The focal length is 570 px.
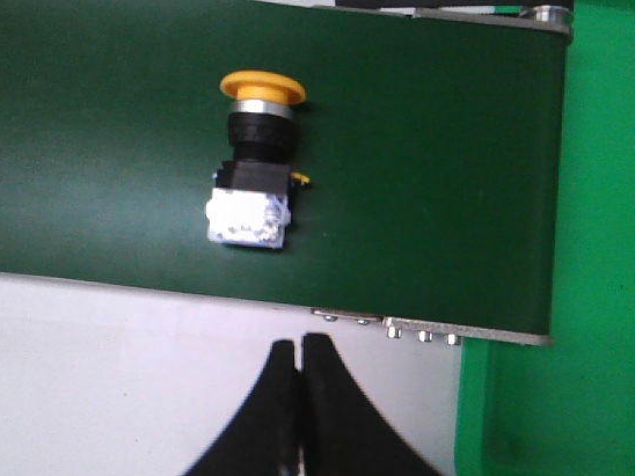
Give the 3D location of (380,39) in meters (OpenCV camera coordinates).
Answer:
(0.030, -0.094, 0.268)

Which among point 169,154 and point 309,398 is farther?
point 169,154

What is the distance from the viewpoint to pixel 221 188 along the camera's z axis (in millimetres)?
251

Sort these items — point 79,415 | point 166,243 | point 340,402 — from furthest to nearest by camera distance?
point 79,415
point 166,243
point 340,402

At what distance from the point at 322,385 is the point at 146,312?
0.838ft

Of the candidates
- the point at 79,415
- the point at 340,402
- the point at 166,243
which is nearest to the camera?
the point at 340,402

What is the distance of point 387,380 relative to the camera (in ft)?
1.07

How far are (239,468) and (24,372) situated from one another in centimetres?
29.7

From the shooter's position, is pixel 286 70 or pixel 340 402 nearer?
pixel 340 402

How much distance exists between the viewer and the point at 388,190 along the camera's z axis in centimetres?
26.2

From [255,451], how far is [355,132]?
0.20 m

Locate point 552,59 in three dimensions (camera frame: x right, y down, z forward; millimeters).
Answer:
(110, -84, 269)

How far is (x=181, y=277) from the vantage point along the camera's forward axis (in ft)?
0.84

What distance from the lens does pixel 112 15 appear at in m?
0.27

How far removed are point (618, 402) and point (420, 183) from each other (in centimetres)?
17.5

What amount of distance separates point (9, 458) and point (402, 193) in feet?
0.85

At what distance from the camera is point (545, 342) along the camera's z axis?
259 millimetres

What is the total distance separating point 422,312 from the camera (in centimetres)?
25.9

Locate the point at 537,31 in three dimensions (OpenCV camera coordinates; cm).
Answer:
(10.3, -9.7, 27.0)

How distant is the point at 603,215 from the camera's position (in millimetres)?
327

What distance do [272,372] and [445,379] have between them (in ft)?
0.82

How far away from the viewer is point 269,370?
97mm
